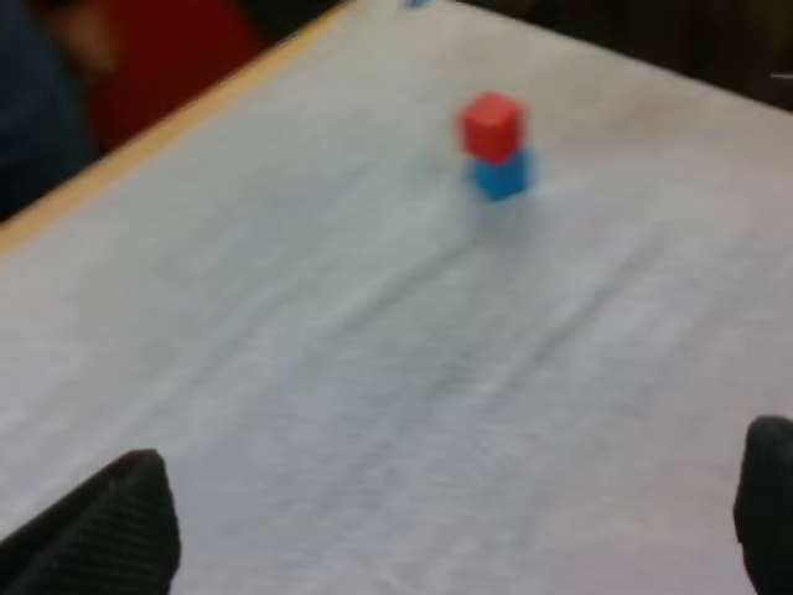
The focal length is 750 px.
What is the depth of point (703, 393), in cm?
47.6
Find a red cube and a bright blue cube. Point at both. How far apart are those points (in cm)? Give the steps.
Red cube: at (491, 123), depth ~ 56.0 cm
Bright blue cube: at (502, 180), depth ~ 59.8 cm
Difference in the image plane ~ 3.8 cm
Depth difference = 59.8 - 56.0 = 3.8 cm
Total distance = sqrt(difference in the image plane**2 + depth difference**2) = sqrt(3.8**2 + 3.8**2) = 5.4 cm
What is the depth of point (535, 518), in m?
0.44
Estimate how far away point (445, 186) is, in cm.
64.1
